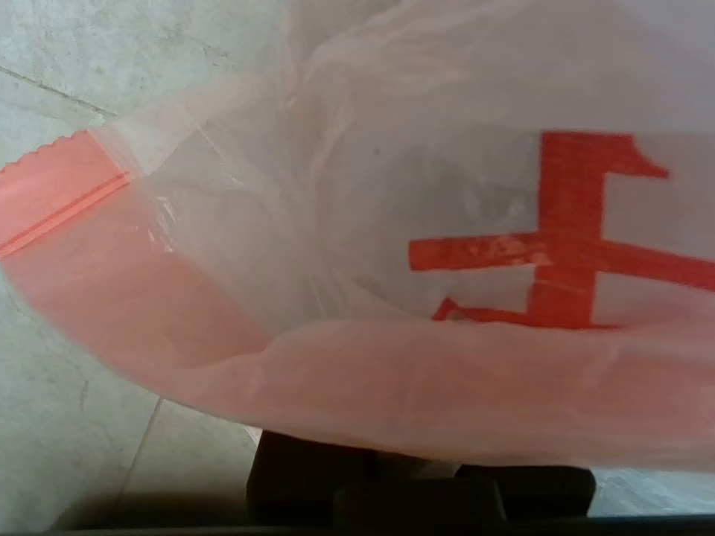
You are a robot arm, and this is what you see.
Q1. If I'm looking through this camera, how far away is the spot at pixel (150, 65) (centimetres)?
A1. Roughly 29.7 cm

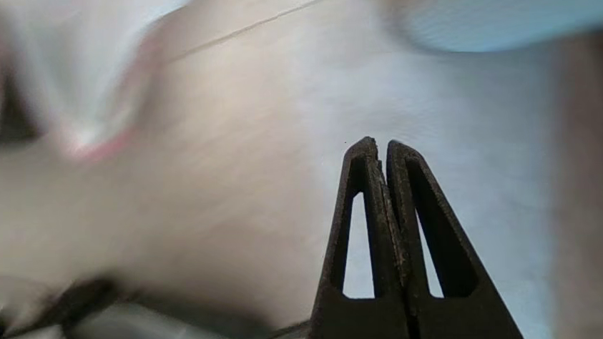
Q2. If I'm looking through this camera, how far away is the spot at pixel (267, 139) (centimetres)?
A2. Roughly 81.0 cm

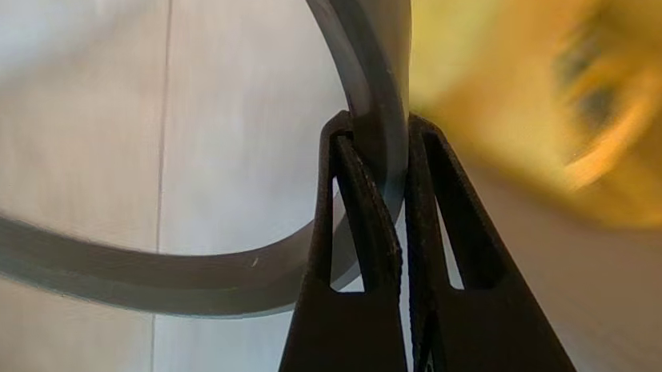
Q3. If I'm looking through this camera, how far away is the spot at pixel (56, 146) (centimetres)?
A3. Roughly 51.2 cm

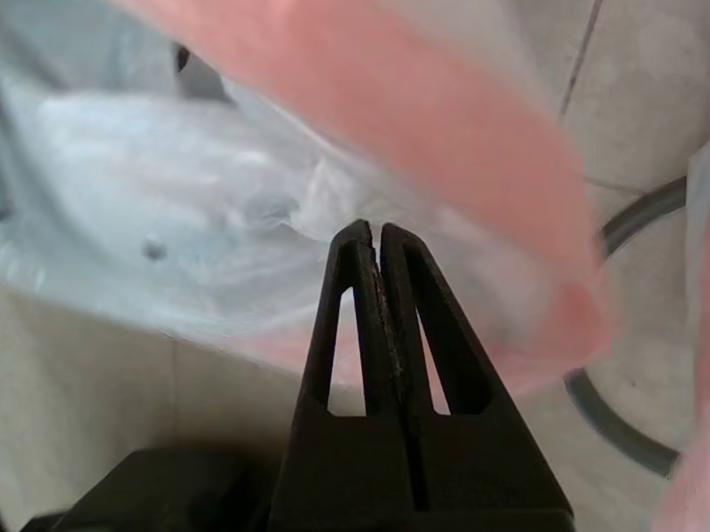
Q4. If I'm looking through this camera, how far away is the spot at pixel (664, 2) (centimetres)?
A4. Roughly 32.4 cm

